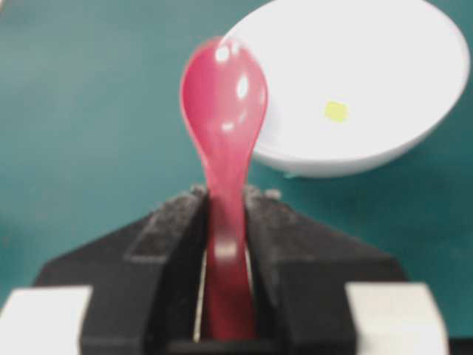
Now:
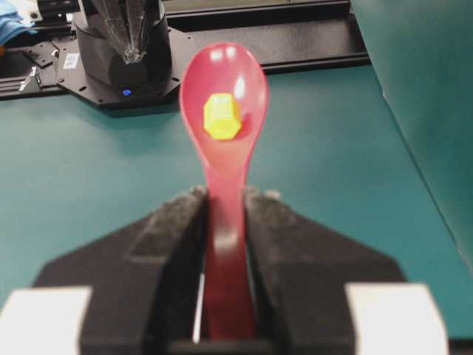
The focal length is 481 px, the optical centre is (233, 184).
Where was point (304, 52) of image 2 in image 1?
out of view
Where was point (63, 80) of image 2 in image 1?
out of view
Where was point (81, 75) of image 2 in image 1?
out of view
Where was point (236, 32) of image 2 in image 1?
out of view
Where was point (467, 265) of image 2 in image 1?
out of view
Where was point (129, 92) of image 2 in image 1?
out of view
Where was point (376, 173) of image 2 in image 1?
out of view
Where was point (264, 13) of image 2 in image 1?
out of view
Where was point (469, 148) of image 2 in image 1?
out of view
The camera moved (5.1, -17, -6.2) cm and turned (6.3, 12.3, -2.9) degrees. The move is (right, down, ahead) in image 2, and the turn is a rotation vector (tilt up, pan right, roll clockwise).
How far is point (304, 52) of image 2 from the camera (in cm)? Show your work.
Match in image 1: out of view, so can't triangulate
Estimated depth ≈ 74.0 cm
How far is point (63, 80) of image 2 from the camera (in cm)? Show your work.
Match in image 1: out of view, so can't triangulate
Estimated depth ≈ 66.9 cm
